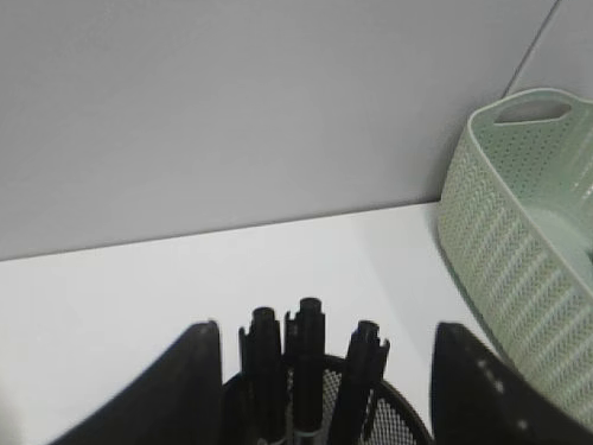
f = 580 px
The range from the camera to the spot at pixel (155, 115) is 11 in.
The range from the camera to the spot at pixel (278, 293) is 13 in.
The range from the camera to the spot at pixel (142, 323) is 12 in.
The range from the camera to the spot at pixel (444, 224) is 15 in.
